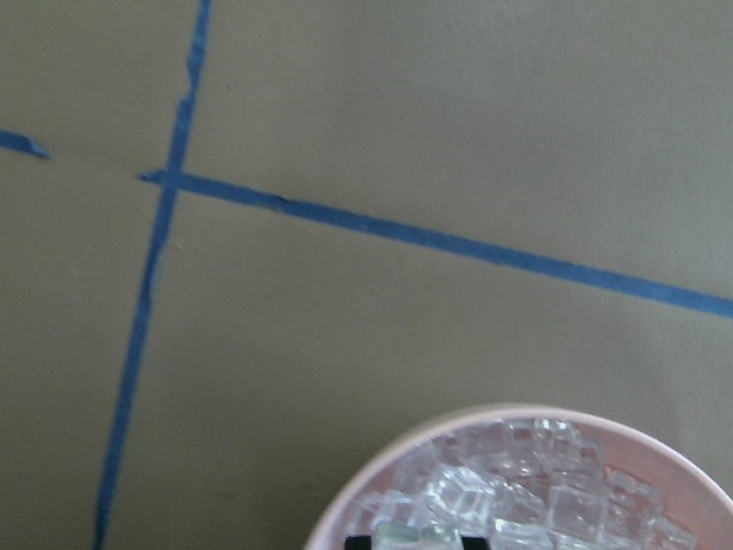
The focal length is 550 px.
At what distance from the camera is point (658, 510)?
0.263m

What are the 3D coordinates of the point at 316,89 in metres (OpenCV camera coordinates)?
(-0.028, -0.106, 0.311)

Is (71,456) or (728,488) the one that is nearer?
(728,488)

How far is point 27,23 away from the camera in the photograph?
319 millimetres

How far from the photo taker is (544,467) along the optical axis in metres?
0.268

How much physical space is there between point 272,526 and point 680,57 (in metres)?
0.354

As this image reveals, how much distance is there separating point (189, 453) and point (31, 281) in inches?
5.48

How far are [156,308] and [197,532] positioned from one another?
0.135m

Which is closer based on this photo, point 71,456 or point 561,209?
point 561,209

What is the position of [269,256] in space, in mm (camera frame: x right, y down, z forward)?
(-56, -11, 317)

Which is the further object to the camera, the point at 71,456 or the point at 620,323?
the point at 71,456

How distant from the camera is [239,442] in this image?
1.055 ft

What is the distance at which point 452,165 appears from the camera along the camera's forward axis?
1.013 feet

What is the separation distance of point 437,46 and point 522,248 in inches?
4.86

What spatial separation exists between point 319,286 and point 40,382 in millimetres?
178

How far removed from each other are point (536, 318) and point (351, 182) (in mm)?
131

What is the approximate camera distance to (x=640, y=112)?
0.990 feet

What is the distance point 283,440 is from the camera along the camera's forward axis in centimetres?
32.0

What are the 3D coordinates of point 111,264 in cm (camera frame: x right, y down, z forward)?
(-15.0, -0.6, 32.2)

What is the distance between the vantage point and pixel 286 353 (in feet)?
1.044

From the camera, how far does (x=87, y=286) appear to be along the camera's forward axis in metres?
0.323
